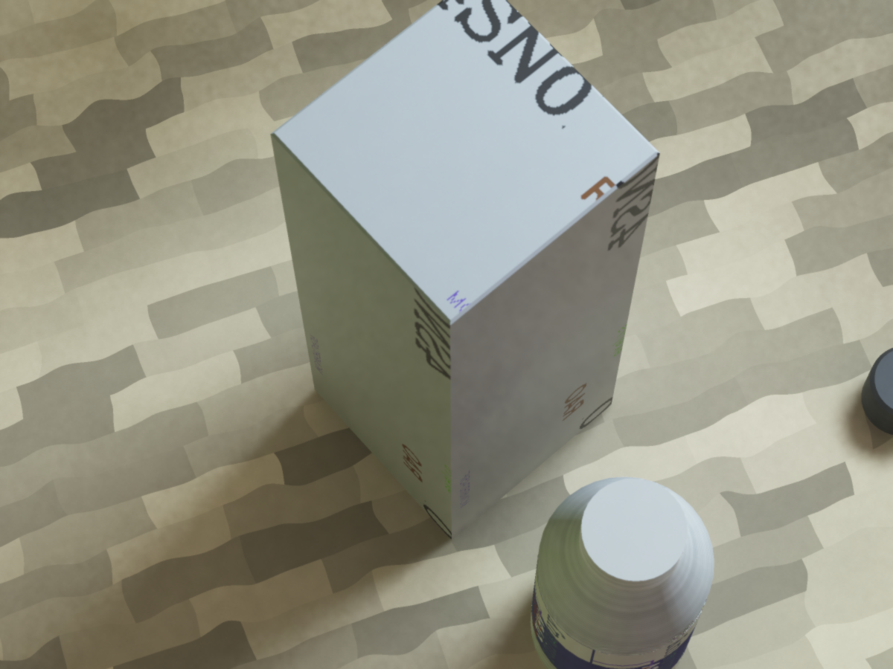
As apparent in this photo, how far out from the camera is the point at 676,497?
2.281 ft

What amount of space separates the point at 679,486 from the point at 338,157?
0.23m

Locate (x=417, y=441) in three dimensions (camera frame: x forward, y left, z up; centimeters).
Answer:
(71.4, 0.9, -3.3)

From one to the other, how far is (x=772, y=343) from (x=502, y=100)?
0.738ft

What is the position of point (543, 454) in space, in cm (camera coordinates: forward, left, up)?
(77.5, -3.2, -4.0)

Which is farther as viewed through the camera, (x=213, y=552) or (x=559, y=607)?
(x=213, y=552)

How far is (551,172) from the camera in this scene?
0.60 meters

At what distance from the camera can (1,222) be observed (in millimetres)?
816

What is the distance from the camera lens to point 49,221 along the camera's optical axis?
817 millimetres

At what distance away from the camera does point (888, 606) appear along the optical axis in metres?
0.77

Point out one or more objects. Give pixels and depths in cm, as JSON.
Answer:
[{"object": "bottle", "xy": [620, 577], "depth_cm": 65.5}]

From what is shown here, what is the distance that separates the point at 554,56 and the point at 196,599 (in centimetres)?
25.1

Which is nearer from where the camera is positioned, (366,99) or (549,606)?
(366,99)

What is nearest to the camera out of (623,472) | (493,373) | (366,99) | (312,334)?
(366,99)

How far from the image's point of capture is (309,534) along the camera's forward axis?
30.57 inches

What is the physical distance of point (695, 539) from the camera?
26.94 inches

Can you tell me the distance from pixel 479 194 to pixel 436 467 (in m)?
0.14

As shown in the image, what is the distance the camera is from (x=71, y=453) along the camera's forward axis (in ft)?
2.58
